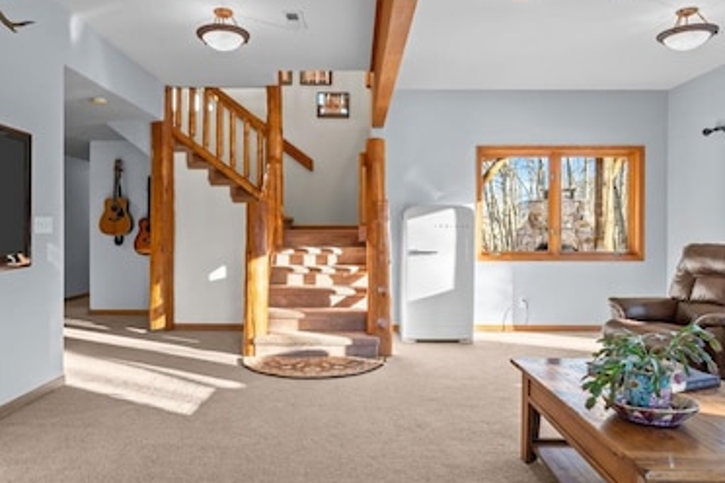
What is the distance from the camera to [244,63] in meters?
5.33

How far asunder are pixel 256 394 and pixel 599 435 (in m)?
2.55

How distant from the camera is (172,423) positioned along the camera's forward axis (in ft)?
11.1

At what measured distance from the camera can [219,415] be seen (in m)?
3.52

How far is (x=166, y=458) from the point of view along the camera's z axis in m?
2.86

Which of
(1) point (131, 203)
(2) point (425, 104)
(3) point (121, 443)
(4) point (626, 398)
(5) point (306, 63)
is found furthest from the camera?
(1) point (131, 203)

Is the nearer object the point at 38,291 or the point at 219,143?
the point at 38,291

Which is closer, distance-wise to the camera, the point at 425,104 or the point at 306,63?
the point at 306,63

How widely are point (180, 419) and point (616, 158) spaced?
5.41 metres

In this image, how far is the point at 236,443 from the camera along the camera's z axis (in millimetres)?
3064

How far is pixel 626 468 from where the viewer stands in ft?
5.70

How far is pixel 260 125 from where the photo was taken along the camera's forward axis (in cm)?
714

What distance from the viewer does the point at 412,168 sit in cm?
645

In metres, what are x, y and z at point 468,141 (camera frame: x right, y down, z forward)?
(1.15, -1.10, 6.47)

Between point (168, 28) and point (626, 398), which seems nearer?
point (626, 398)

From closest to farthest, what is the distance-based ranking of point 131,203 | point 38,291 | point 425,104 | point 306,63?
point 38,291 < point 306,63 < point 425,104 < point 131,203

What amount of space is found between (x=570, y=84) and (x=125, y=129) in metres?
4.80

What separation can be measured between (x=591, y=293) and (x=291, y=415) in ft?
13.8

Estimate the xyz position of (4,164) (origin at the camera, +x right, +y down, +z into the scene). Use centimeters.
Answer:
(-196, -42, 322)

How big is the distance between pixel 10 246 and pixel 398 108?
4211mm

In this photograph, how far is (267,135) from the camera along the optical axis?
6.76 m

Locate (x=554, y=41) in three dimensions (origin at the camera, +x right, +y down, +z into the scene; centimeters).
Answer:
(154, -161, 478)

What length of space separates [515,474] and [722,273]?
9.49 ft
